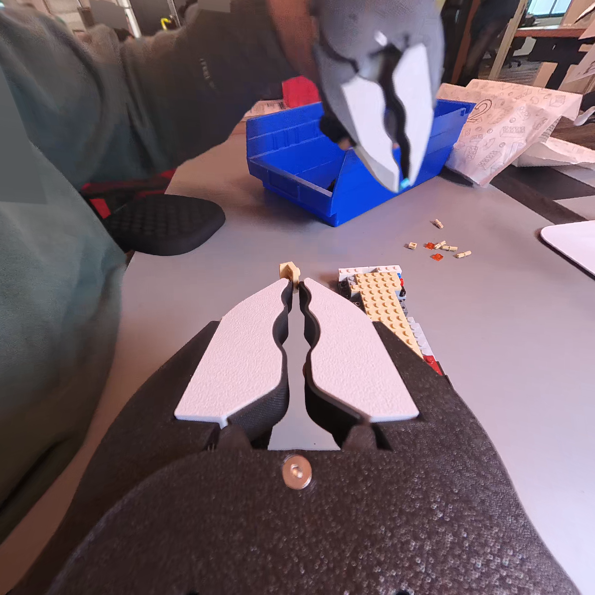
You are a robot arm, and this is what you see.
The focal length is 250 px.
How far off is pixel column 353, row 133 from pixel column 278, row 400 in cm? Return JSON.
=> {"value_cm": 21.1}
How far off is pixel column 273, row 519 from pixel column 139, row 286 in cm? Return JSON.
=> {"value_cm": 30.7}
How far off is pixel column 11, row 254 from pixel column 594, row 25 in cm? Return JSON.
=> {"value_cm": 72.2}
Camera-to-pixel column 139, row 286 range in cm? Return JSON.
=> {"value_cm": 28.8}
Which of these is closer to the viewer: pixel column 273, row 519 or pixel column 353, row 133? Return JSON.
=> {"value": "pixel column 273, row 519"}
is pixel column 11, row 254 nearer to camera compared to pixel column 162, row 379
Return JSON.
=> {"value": false}
